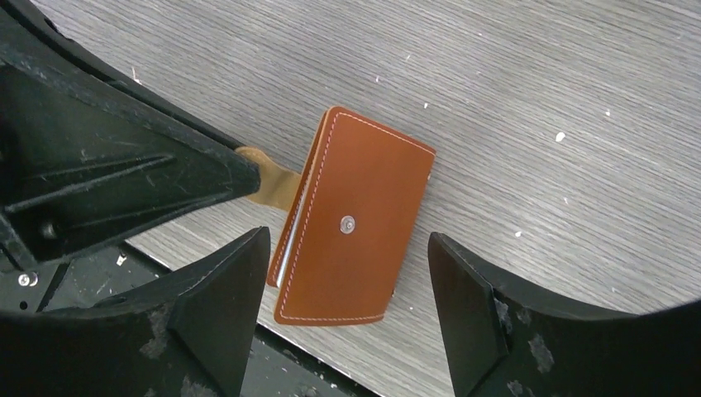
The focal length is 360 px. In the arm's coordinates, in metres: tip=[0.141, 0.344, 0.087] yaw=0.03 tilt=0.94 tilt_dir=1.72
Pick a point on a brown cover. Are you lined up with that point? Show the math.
Brown cover: pixel (369, 165)
Spot straight below the gripper: (357, 236)
Error right in the picture ~ 0.006 m
Error up in the picture ~ 0.036 m
Picture right, in the arm's axes = (cos(yaw), sin(yaw)) = (cos(0.03), sin(0.03)) = (1.000, 0.030)
Picture up, in the arm's axes = (-sin(yaw), cos(yaw)) = (-0.030, 1.000)
Move = error right * picture right + error up * picture up = 0.006 * (1.000, 0.030) + 0.036 * (-0.030, 1.000) = (0.005, 0.036) m
Target = tip + move = (0.141, 0.344) + (0.005, 0.036) = (0.146, 0.380) m
Length of the move = sqrt(0.005**2 + 0.036**2) = 0.036 m
Lined up (within 0.02 m)? 0.036 >= 0.02, so no
